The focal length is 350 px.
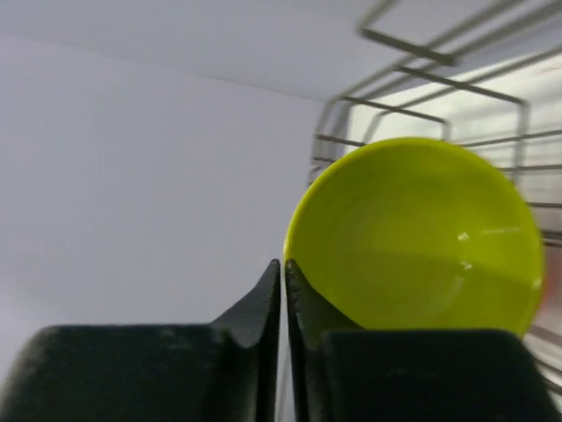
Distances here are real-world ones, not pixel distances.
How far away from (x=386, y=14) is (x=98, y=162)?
511 mm

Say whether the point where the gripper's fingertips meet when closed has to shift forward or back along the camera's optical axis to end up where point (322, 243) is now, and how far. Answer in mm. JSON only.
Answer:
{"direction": "forward", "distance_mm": 26}

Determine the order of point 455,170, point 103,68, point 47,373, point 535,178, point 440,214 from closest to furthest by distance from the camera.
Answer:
point 47,373, point 455,170, point 440,214, point 535,178, point 103,68

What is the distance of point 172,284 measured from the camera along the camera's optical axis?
0.67 meters

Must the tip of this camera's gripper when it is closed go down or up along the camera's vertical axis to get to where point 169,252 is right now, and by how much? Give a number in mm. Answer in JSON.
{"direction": "down", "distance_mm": 51}

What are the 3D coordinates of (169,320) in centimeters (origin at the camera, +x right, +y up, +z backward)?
(-23.3, -20.3, -67.4)

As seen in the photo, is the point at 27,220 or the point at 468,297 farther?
the point at 27,220

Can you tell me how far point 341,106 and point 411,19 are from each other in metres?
0.38

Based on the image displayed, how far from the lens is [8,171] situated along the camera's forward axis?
0.56m

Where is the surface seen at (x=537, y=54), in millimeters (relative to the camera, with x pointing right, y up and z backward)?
(221, 143, -301)

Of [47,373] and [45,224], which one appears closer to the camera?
[47,373]

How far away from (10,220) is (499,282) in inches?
27.45

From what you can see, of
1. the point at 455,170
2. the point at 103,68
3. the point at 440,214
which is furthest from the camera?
the point at 103,68

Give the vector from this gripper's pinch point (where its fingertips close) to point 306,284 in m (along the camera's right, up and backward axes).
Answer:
(0.007, -0.004, 0.038)

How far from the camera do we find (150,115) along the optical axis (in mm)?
609

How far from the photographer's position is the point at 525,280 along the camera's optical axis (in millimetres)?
146

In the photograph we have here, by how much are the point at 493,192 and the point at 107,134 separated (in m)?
0.61

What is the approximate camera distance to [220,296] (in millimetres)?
697

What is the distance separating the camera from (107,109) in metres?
0.59

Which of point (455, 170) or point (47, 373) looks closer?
point (47, 373)

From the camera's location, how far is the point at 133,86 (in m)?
0.59

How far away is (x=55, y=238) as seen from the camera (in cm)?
59.5

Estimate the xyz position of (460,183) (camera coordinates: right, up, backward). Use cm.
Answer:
(7.8, 1.5, -15.5)

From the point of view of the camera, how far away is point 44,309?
23.86 inches

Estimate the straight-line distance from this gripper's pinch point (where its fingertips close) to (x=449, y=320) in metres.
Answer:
0.09

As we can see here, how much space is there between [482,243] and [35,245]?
0.68m

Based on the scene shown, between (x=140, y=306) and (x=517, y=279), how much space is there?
0.65 metres
